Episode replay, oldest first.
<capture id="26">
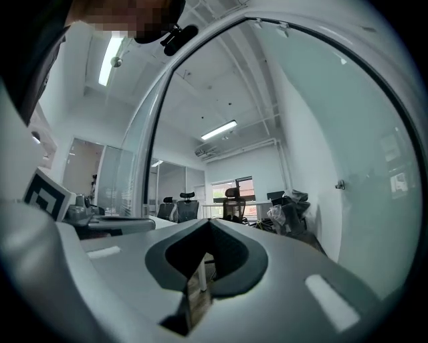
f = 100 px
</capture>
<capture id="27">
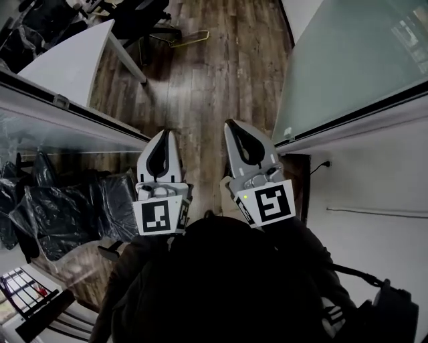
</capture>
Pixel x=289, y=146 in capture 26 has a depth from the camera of 288 cm.
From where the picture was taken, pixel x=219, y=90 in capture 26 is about 233 cm away.
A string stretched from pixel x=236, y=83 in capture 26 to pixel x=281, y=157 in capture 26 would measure 290 cm.
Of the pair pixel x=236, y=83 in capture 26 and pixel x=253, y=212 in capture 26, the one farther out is pixel x=253, y=212 in capture 26.
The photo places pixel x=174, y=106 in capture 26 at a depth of 280 cm.
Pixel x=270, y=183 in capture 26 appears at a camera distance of 343 cm.
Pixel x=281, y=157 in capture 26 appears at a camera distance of 331 cm.
